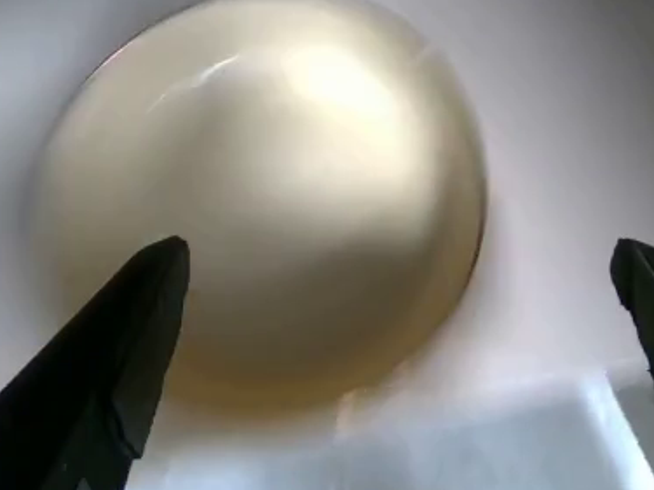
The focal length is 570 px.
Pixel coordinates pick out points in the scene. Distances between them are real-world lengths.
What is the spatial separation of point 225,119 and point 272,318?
7.5cm

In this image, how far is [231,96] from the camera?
0.214 metres

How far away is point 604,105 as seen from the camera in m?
0.189

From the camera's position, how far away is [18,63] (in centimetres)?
23.8

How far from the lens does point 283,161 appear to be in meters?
0.208

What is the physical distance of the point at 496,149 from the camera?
0.636 feet

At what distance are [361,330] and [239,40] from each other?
113mm

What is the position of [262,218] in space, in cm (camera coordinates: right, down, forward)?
(-2.2, -0.9, 20.6)

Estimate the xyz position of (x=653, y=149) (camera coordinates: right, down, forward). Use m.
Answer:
(0.108, -0.032, 0.183)

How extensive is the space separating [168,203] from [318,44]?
0.263ft

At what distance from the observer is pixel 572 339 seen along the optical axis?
0.177 m

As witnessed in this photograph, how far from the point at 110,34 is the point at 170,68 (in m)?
0.039

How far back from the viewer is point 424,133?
20.0 cm

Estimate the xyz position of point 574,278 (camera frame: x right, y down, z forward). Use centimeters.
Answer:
(8.1, 1.1, 18.1)

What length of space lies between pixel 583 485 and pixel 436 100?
46.1 cm

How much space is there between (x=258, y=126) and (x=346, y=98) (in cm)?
3.3

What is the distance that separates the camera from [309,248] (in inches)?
7.91

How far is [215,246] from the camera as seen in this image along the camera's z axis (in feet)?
0.679
